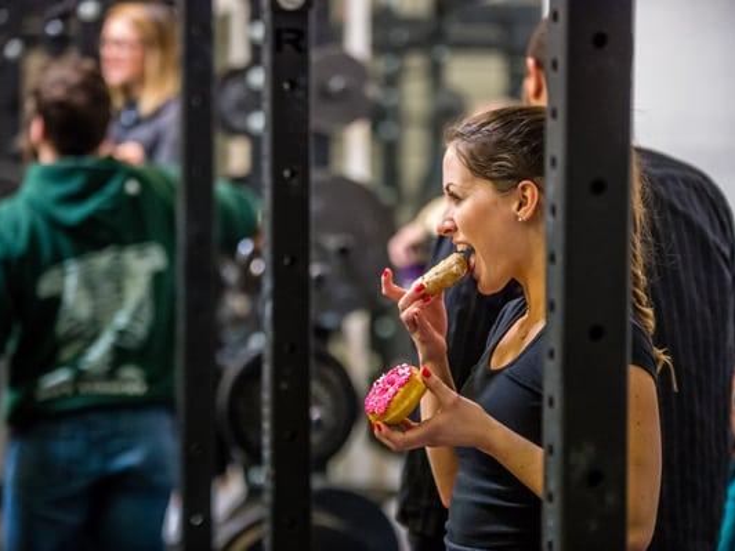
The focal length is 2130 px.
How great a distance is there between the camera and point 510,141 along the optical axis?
8.23 ft

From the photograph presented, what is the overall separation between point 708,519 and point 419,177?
398 inches

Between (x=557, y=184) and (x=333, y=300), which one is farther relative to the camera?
(x=333, y=300)

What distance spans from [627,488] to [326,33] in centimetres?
530

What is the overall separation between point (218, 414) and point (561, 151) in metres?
3.67

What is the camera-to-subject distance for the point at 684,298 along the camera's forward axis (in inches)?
107

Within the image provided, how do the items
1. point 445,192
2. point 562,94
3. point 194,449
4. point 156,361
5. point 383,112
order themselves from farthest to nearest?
point 383,112, point 156,361, point 194,449, point 445,192, point 562,94

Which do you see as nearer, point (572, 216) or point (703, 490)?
point (572, 216)

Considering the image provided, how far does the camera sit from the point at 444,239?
278cm

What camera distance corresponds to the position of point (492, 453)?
8.27 feet

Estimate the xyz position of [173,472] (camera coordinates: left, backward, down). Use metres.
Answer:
(0.53, -5.85, 0.54)

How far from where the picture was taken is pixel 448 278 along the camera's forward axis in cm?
256

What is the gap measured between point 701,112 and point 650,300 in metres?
0.43

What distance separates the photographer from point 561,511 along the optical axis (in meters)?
2.25

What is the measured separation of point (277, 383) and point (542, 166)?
1.12m

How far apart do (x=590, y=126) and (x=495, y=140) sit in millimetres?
320

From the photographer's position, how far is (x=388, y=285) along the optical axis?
2.65 meters

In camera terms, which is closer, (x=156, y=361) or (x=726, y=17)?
(x=726, y=17)

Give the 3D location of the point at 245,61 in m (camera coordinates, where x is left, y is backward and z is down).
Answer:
(0.48, -8.41, -0.84)

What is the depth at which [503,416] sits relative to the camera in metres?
2.52

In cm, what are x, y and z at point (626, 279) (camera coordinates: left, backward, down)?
(-27, -225, 0)

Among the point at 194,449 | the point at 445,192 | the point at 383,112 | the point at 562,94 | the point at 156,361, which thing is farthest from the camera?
the point at 383,112

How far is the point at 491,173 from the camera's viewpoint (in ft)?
8.24
